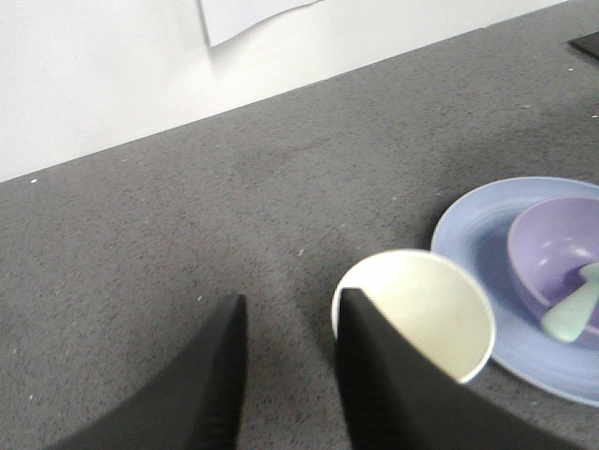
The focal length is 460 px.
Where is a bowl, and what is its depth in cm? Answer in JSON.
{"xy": [431, 300], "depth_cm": 30.2}
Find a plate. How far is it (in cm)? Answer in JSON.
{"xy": [471, 232], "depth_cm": 42.0}
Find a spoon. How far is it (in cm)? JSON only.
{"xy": [564, 321], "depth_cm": 29.0}
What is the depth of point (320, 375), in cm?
36.4
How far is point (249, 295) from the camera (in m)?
0.420
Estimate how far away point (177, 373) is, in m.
0.080
